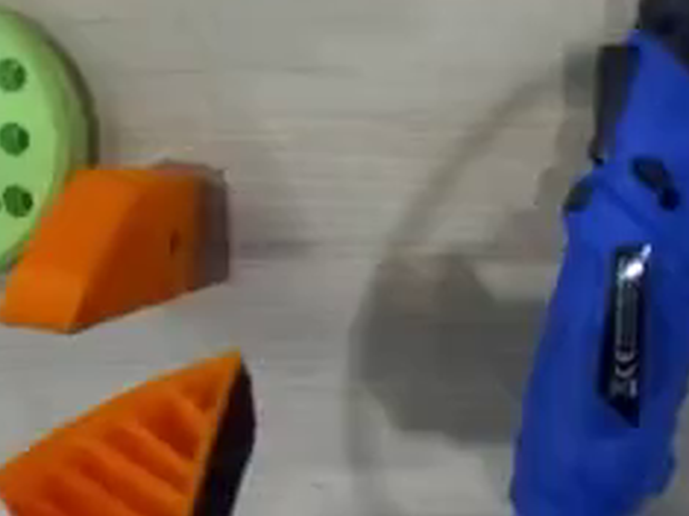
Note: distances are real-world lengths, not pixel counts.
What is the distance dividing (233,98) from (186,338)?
80 mm

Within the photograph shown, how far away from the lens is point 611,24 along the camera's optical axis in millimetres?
330

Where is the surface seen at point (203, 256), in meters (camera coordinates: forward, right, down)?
(0.359, -0.045, 0.000)

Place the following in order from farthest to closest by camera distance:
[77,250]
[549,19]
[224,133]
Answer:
[224,133] > [549,19] > [77,250]

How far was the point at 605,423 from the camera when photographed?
29.6cm

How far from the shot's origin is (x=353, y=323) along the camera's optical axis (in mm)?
354

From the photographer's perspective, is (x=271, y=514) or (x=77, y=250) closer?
(x=77, y=250)

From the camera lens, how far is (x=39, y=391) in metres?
0.377

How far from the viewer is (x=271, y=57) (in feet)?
1.154

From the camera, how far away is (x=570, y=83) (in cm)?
33.3

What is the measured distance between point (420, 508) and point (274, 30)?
163 mm

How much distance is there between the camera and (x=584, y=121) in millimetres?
334

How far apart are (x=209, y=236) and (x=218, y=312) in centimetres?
2.5

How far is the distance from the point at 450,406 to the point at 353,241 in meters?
0.062

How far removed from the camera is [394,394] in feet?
1.158

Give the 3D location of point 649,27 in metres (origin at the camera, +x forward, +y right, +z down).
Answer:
(0.297, 0.085, -0.065)

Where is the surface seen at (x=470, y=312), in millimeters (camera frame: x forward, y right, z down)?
(346, 41, 18)

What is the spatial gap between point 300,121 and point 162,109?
4.5 centimetres

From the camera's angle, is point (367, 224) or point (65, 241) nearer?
point (65, 241)

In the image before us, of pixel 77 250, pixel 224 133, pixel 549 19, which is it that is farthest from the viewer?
pixel 224 133

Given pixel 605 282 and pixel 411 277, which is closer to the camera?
pixel 605 282

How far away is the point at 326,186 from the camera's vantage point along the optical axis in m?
0.352
